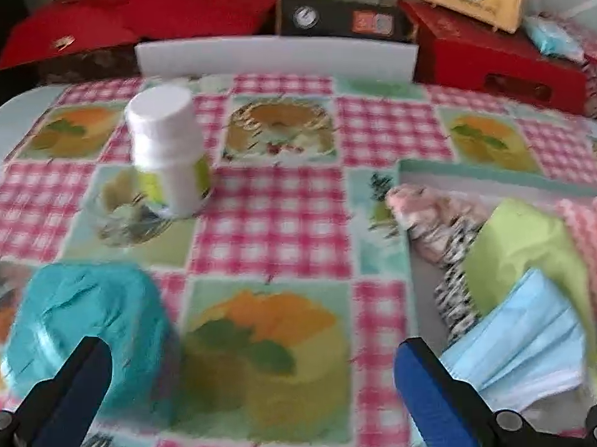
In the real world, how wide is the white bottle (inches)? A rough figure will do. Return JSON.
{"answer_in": 2}

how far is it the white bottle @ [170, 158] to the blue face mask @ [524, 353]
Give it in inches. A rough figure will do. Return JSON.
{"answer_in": 11}

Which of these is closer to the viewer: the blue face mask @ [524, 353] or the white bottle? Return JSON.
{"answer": "blue face mask"}

